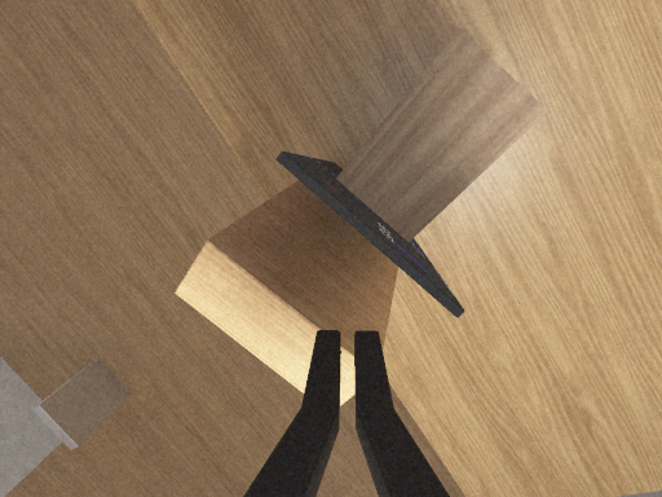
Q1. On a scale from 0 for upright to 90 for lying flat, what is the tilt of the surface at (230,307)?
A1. ~90 deg

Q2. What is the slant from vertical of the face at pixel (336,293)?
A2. ~0 deg

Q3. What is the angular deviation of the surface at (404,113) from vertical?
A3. ~90 deg

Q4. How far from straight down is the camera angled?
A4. ~27 deg

